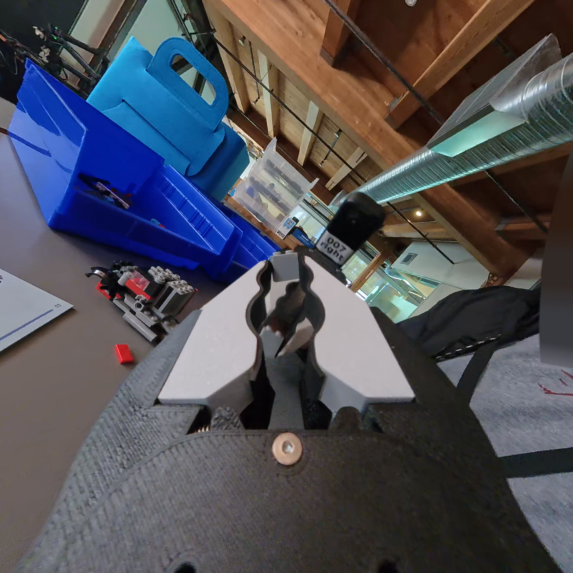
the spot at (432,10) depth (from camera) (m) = 2.24
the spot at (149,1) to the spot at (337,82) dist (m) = 3.31
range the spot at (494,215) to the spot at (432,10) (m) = 2.85
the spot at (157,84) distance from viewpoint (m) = 0.53
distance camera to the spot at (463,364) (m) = 0.29
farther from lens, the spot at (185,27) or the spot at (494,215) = spot at (185,27)
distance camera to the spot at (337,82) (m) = 3.34
